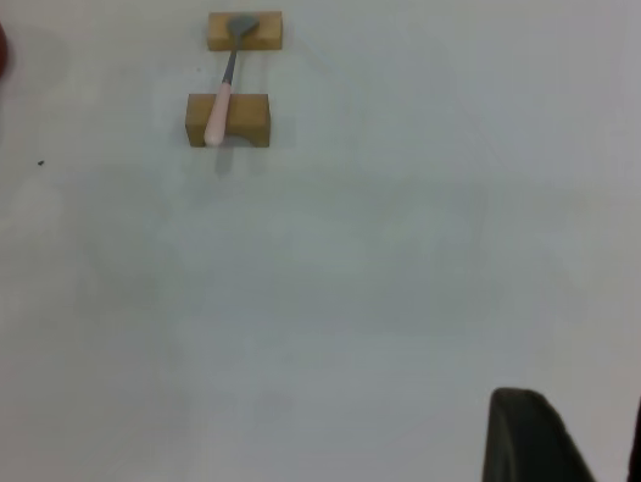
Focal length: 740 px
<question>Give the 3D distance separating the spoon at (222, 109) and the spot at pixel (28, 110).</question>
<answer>17 cm</answer>
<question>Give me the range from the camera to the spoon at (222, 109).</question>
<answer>54 cm</answer>
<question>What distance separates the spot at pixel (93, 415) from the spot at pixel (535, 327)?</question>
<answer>29 cm</answer>
